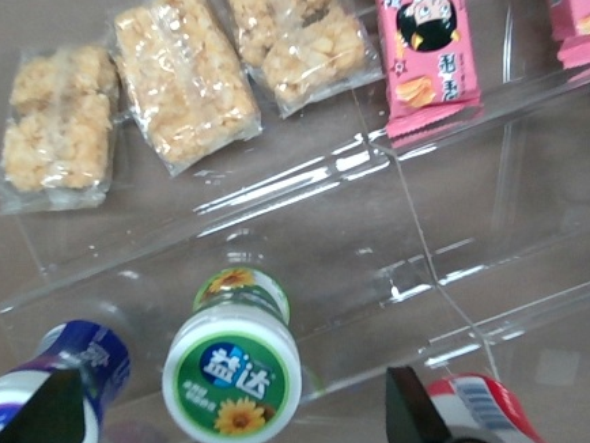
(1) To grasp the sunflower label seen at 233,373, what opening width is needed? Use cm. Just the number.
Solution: 4.2
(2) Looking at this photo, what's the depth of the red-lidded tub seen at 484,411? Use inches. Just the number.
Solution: 7.8
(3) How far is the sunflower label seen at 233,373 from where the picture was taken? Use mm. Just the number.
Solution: 204
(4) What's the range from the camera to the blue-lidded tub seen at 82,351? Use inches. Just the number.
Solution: 10.1
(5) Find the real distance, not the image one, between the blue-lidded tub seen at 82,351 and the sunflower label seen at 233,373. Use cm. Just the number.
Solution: 9.4
